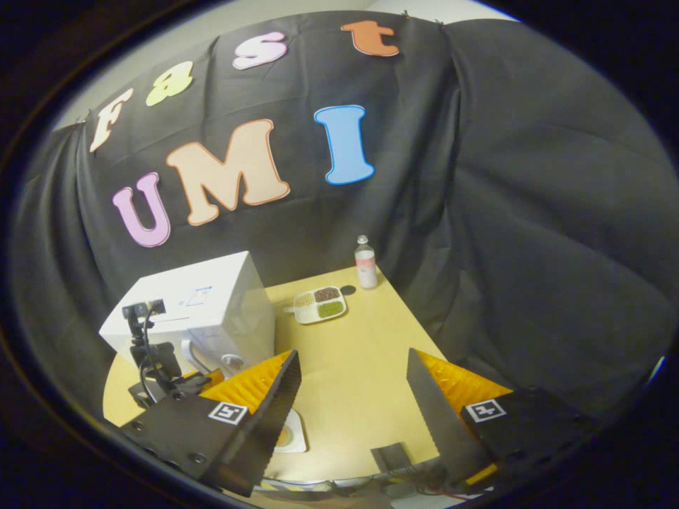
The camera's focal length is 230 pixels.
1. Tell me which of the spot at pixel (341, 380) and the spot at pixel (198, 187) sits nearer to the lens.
The spot at pixel (341, 380)
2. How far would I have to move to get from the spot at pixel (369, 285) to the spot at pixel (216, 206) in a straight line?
Roughly 57.5 centimetres
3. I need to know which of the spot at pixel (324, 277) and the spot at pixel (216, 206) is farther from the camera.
The spot at pixel (324, 277)
